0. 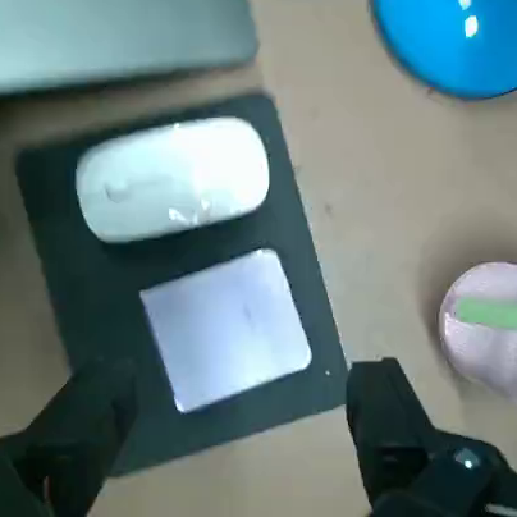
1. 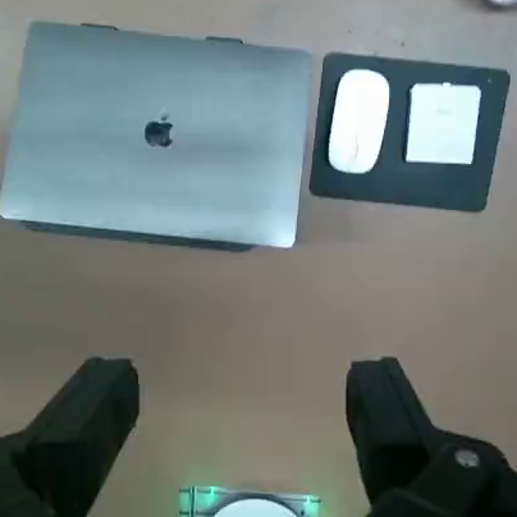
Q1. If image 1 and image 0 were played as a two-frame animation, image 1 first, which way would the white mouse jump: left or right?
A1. left

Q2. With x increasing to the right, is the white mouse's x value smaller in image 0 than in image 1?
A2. yes

